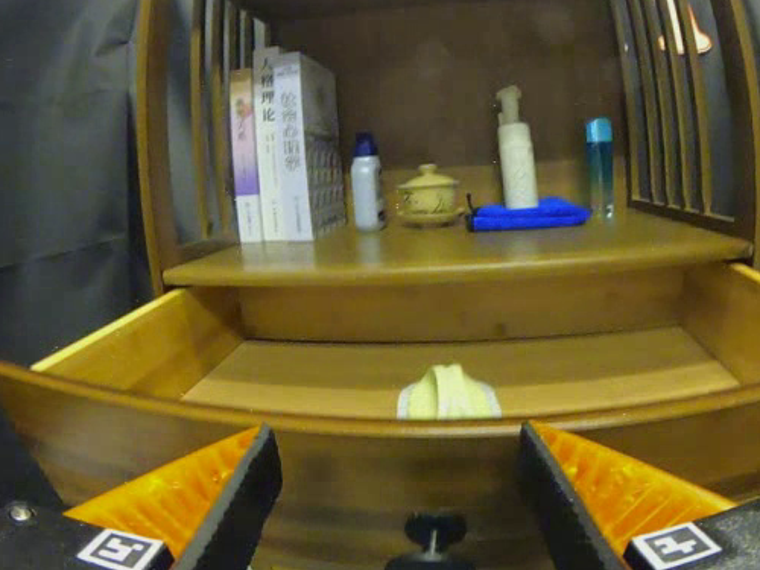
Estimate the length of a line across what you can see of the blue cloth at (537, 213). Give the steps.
True size ~ 13.9 cm
Edge pixels: (468, 219), (588, 210)
Size in pixels = sqrt((588 - 468)**2 + (219 - 210)**2) = 120 px
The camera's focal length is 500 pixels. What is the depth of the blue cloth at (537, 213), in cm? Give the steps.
Distance = focal length * true size / size in pixels = 500 * 13.9 / 120 = 57.9 cm
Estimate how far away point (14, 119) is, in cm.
76.0
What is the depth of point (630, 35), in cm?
60.2
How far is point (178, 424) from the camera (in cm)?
17.7
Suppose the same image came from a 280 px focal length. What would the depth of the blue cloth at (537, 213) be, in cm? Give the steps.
Distance = focal length * true size / size in pixels = 280 * 13.9 / 120 = 32.4 cm
